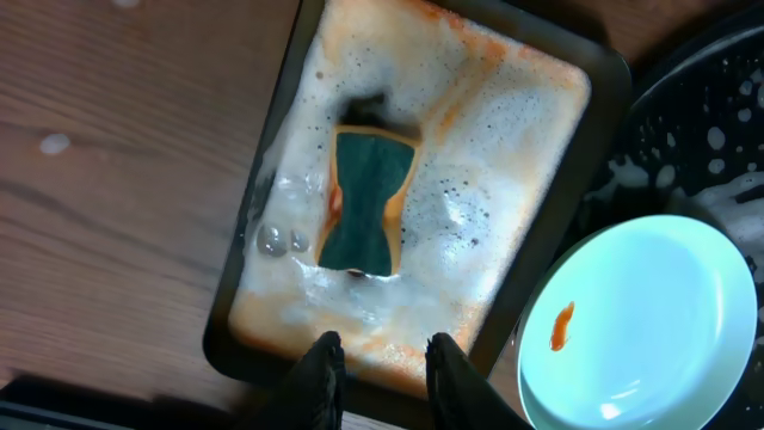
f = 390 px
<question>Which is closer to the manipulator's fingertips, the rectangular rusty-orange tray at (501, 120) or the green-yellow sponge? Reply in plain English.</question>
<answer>Should be the green-yellow sponge.</answer>
